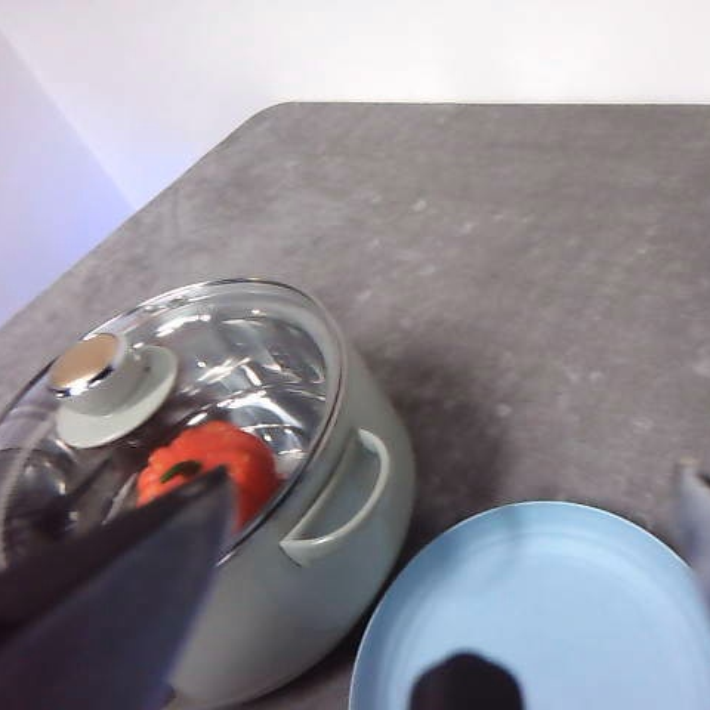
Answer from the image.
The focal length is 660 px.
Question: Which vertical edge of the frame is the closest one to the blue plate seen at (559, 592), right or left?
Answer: right

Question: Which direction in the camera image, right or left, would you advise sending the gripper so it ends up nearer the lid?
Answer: left

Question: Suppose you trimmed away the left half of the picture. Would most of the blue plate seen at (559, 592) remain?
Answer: yes

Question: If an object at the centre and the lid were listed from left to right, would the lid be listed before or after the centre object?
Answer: before

